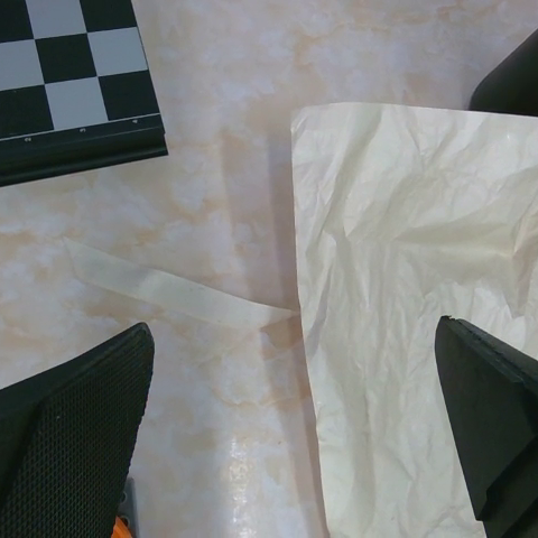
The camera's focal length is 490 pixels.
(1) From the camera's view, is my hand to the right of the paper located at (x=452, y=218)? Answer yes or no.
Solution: no
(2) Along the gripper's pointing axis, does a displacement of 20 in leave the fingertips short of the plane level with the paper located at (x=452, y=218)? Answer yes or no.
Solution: no
